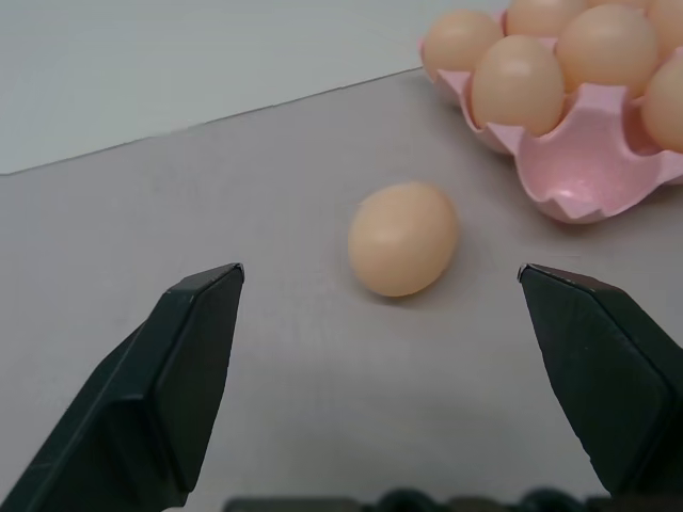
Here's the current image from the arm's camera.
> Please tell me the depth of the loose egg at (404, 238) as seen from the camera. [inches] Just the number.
5.8
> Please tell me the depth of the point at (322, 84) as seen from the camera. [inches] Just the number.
10.1
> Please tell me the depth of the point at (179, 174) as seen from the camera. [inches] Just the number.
8.7
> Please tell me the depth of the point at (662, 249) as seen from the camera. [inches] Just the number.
6.6
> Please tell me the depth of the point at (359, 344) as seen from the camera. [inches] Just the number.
6.2
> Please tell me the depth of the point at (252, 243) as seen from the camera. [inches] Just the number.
7.5
